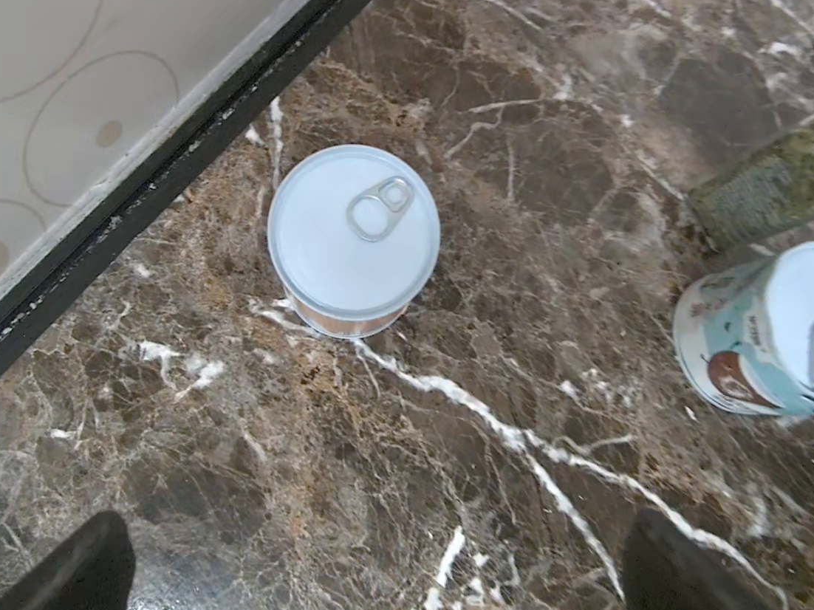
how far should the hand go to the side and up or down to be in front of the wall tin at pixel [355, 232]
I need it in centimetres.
Left: 0.5 cm, then up: 0.1 cm.
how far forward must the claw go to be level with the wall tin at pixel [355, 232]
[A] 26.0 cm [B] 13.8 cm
[B] 13.8 cm
